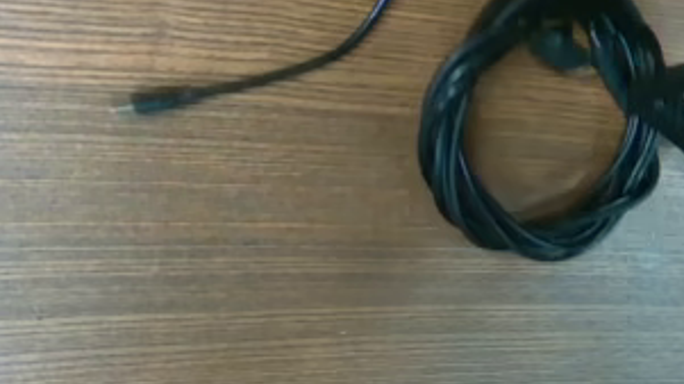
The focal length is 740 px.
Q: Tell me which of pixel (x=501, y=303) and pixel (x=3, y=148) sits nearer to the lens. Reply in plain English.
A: Between pixel (x=3, y=148) and pixel (x=501, y=303), the nearer to the camera turns out to be pixel (x=3, y=148).
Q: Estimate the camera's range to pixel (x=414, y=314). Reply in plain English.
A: The distance between the camera and pixel (x=414, y=314) comes out to 30.7 cm.
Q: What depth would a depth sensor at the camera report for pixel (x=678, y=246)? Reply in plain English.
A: The range from the camera to pixel (x=678, y=246) is 33.5 cm.
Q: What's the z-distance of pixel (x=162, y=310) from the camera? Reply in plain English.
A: The depth of pixel (x=162, y=310) is 28.3 cm.
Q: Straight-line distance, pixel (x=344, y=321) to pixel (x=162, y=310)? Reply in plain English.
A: Going straight from pixel (x=344, y=321) to pixel (x=162, y=310) covers 7.1 cm.
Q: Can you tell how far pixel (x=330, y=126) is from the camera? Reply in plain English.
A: Looking through the camera, pixel (x=330, y=126) is about 29.2 cm away.
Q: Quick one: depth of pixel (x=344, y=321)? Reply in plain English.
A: From the viewpoint of this photo, pixel (x=344, y=321) is 30.0 cm away.
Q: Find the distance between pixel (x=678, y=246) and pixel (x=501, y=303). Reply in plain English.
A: Straight-line distance, pixel (x=678, y=246) to pixel (x=501, y=303): 9.5 cm.
